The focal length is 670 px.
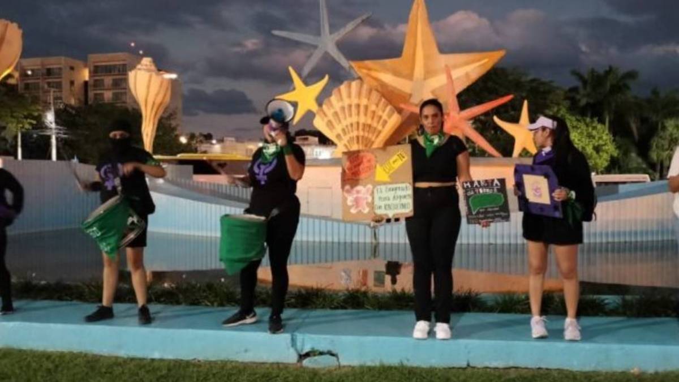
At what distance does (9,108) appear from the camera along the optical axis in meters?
33.2

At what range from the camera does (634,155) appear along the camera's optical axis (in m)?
45.1

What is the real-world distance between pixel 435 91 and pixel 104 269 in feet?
55.8

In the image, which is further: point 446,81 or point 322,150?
point 322,150

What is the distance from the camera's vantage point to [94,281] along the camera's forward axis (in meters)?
6.95

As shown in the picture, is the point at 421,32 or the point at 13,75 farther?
the point at 13,75

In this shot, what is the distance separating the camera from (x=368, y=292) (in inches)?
245

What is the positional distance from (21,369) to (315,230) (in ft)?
35.7

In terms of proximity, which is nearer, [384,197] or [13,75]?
[384,197]

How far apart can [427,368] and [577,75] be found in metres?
46.2

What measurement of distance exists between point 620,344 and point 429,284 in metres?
1.35

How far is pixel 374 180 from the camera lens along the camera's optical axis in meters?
5.21

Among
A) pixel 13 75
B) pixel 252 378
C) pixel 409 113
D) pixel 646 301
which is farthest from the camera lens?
pixel 13 75

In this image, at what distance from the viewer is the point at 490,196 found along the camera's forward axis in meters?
5.00

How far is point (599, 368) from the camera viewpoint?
448cm

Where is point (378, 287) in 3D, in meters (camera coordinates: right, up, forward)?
(0.49, -1.20, 8.23)

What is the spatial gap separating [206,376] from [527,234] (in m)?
2.48

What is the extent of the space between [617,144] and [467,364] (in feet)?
148

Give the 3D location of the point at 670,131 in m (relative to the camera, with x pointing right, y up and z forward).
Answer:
(21.05, 3.82, 42.38)

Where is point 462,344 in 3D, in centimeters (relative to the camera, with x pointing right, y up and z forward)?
(85, -107, 463)

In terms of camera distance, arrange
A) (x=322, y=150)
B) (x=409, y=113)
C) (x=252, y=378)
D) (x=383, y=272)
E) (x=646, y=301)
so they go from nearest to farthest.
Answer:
(x=252, y=378)
(x=646, y=301)
(x=383, y=272)
(x=409, y=113)
(x=322, y=150)

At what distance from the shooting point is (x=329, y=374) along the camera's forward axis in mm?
4484

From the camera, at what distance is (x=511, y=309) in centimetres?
578
